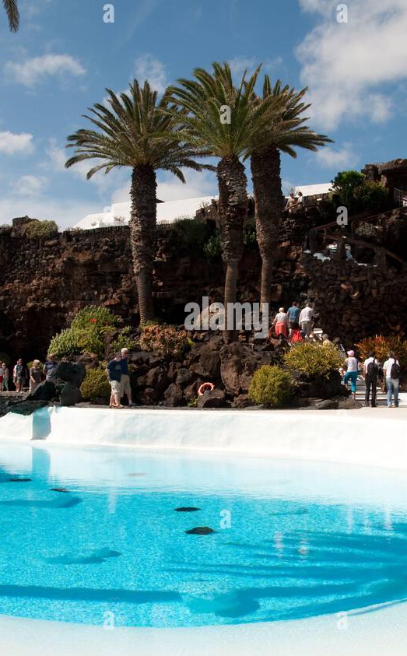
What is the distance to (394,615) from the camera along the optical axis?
5.89 meters

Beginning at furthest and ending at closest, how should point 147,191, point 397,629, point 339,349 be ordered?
point 147,191, point 339,349, point 397,629

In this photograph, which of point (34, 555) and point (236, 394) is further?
point (236, 394)

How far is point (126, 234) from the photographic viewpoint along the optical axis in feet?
114

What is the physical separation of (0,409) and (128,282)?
14511 millimetres

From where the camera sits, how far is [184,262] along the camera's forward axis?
32.9 m

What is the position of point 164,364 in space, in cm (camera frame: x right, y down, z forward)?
(-120, 114, 2182)

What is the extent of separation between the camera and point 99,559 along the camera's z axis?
316 inches

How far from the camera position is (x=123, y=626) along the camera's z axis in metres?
5.94

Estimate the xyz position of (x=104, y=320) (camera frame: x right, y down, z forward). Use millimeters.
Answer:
(-4019, -306, 28807)

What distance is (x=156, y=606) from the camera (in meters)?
6.45

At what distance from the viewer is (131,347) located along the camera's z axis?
24.7m

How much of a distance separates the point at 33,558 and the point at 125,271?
2688cm

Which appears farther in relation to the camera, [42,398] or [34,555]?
[42,398]

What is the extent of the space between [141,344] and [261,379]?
807cm

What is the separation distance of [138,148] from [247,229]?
5.92 meters

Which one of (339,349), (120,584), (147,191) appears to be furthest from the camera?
(147,191)

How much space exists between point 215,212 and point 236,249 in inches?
262

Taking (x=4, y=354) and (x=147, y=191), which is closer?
(x=147, y=191)

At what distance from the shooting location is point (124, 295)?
34.3 metres

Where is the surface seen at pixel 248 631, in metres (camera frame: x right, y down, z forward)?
(0.37, 2.50, 5.70)

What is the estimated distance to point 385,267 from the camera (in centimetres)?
2547

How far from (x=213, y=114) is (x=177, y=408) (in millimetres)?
11605
